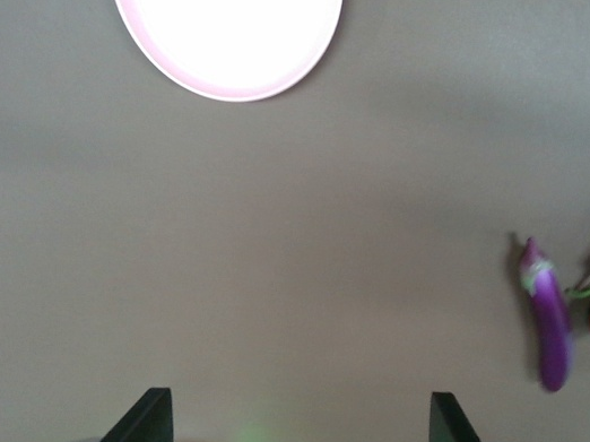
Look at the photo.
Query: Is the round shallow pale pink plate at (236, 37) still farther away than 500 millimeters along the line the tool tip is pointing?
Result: No
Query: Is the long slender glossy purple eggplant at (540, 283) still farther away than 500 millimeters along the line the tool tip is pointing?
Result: No
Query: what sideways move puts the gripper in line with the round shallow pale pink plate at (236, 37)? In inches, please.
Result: Left 3.0 inches
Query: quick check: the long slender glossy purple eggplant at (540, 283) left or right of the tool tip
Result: Right
